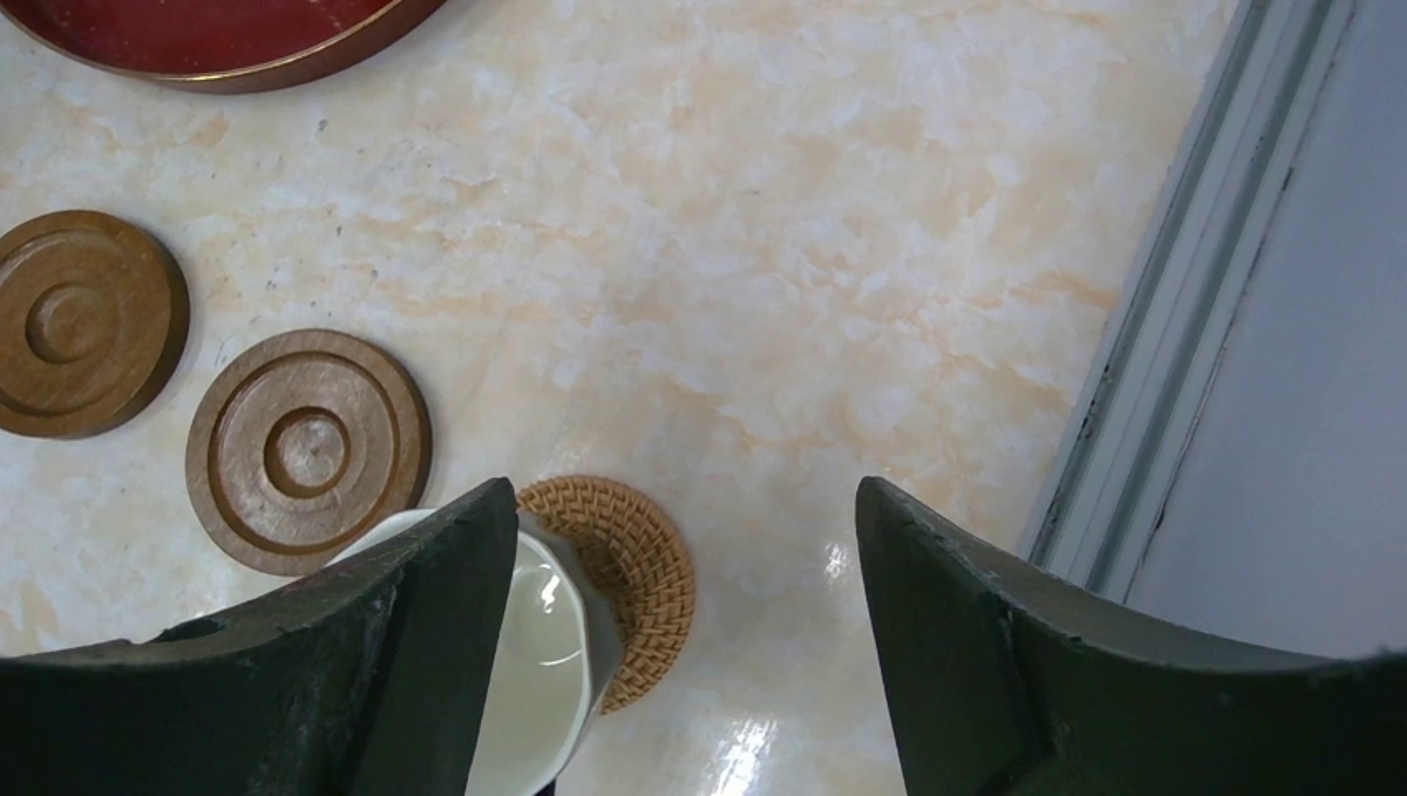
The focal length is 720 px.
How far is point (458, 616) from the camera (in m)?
0.11
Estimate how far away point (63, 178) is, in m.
0.35
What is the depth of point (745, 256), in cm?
32.5
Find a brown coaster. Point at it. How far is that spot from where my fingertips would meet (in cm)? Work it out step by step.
Where the fingertips would meet: pixel (684, 502), depth: about 14.9 cm
Brown coaster: pixel (613, 523), depth: about 30.6 cm
Ahead = object depth - fingertip depth = 30.6 - 14.9 = 15.7 cm
Right of the fingertips: about -3.5 cm
Down from the fingertips: about 3.1 cm
Distance = sqrt(ahead^2 + right^2 + down^2) = sqrt(15.7^2 + (-3.5)^2 + 3.1^2) = 16.4 cm
